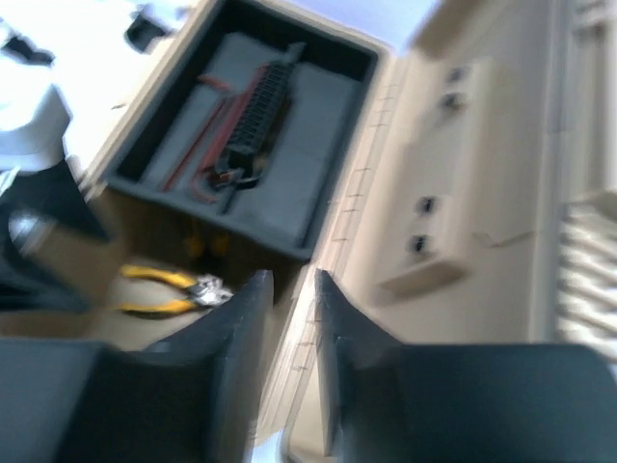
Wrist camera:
Operator: hey, quick one: if someone slid the pliers near (x=204, y=291) over to the tan toolbox near (x=440, y=231), would it be getting closer to the camera or farther from it?
[1] farther
[2] closer
Robot: [2] closer
Operator: Toward which side of the photo does the tan toolbox near (x=440, y=231) have to be moved to sit in line with the gripper?
[1] right
[2] left
Robot: [2] left
Operator: Assume the gripper stays where it is. Does the pliers near (x=204, y=291) need to move right to align with it?
[1] Yes
[2] No
Robot: [1] Yes
